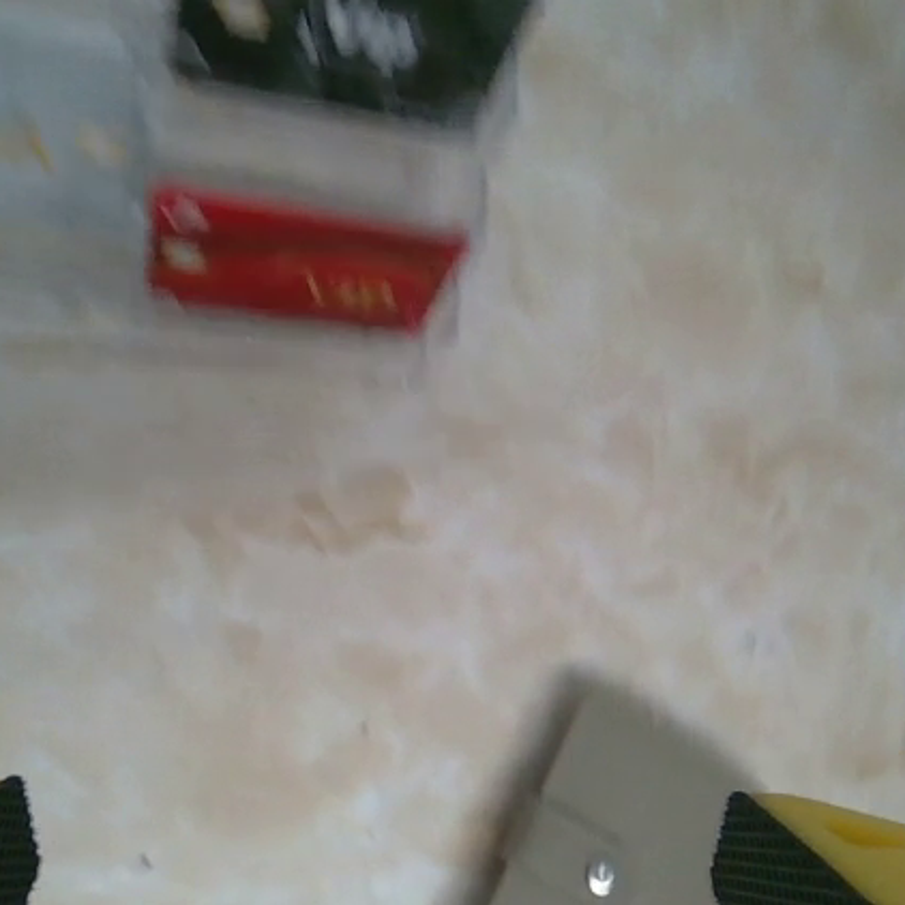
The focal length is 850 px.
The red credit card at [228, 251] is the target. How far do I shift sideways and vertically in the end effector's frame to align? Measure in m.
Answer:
Left by 0.044 meters; up by 0.035 meters.
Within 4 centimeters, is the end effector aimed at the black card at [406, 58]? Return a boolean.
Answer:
False
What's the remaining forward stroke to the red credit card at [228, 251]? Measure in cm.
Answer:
18.7 centimeters.
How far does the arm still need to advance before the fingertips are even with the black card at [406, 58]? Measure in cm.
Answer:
19.5 centimeters.
